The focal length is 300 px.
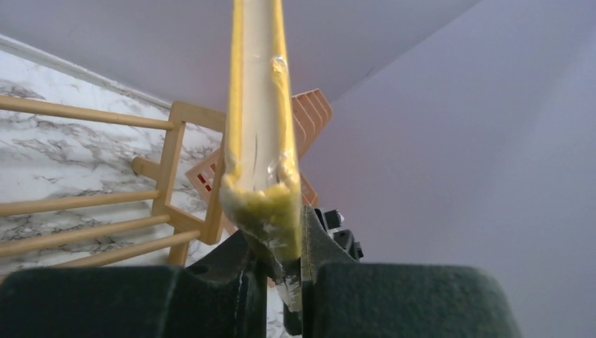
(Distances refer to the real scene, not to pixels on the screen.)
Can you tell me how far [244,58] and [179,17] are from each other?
0.587 meters

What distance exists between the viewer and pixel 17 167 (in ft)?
1.313

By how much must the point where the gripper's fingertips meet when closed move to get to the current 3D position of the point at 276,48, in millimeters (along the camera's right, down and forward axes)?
(1, -52, -68)

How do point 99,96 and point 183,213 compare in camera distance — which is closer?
point 183,213

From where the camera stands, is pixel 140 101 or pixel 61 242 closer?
pixel 61 242

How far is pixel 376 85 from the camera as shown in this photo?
929 mm

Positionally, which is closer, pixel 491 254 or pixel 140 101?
pixel 140 101

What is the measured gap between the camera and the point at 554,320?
0.644 metres

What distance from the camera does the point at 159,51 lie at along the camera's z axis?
2.002 ft

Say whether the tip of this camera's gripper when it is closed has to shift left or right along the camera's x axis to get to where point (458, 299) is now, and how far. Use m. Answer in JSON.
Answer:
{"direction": "right", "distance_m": 0.024}

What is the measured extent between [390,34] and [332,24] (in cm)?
19.8

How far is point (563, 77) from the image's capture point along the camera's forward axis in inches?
27.44

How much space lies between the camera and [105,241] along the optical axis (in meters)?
0.443

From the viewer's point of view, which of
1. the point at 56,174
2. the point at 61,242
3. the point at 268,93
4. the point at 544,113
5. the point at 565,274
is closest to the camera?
the point at 268,93

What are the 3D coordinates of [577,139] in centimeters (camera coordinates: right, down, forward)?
(61.5, -7.4, 67.0)

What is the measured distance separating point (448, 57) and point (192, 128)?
0.712 m

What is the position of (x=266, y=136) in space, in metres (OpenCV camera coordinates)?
(-0.008, -0.008, 0.068)

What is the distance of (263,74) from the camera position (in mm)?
77

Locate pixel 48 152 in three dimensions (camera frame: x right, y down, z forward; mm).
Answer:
(-370, -29, 440)

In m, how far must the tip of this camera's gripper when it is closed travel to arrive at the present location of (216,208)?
0.341

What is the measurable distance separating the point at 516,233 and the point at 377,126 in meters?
0.443

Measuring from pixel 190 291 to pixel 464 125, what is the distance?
2.881ft

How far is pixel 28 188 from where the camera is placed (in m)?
0.397

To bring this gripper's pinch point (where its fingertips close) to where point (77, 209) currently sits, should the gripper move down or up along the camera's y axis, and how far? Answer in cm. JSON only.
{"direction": "down", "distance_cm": 3.4}

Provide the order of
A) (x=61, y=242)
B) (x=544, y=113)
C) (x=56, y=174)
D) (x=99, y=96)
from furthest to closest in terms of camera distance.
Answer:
(x=544, y=113), (x=99, y=96), (x=56, y=174), (x=61, y=242)

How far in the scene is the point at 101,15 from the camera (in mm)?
508

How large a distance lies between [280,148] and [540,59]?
0.917m
